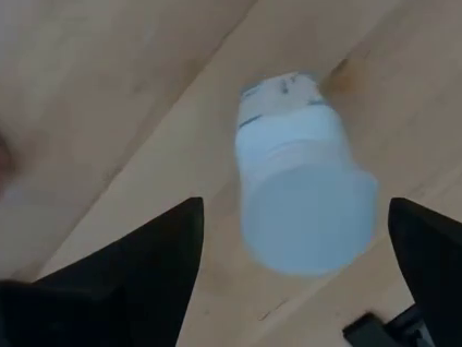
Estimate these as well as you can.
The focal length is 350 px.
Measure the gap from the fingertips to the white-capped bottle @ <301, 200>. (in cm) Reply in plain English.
It measures 1.3 cm.
